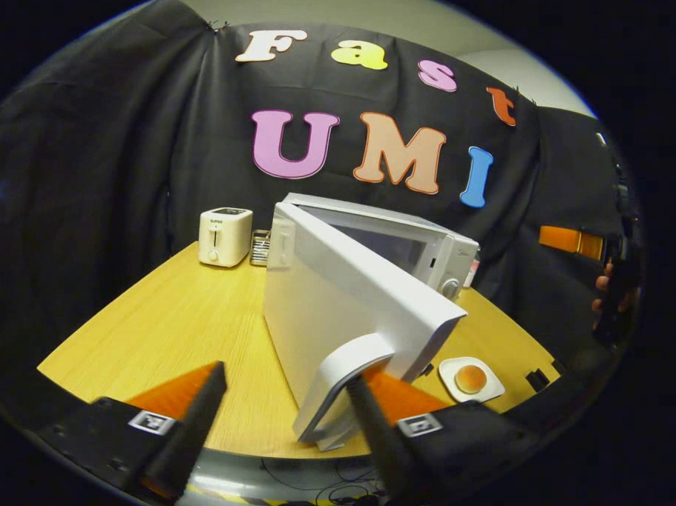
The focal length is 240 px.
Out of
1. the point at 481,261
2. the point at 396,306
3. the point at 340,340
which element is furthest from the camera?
the point at 481,261

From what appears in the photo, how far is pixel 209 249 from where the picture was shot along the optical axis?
0.571 meters

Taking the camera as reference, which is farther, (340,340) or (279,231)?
(279,231)

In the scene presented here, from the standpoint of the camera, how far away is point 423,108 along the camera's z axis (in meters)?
0.734

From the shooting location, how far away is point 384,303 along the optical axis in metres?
0.141

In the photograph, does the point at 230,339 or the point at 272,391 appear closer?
the point at 272,391

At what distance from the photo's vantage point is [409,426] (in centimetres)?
6.7

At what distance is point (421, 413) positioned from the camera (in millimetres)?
80

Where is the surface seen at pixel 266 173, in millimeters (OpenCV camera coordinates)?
(-247, -328, 783)

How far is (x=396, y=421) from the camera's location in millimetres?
75

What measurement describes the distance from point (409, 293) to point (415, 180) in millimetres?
824

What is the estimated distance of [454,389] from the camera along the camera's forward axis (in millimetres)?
314

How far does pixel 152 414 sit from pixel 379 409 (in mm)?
99

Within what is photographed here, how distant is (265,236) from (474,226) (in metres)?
0.894

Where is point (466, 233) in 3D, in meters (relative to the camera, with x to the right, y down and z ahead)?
(0.591, -0.102, 0.970)

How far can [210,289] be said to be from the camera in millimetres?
484

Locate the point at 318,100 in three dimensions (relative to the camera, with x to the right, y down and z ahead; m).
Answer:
(-0.034, -0.635, 0.703)

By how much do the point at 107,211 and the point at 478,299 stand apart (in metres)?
1.308

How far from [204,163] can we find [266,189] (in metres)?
0.269

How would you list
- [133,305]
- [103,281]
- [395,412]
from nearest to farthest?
[395,412] < [133,305] < [103,281]

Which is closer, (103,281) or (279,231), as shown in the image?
(279,231)

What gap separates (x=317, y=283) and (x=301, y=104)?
2.668ft

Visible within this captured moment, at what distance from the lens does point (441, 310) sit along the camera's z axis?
11.7cm
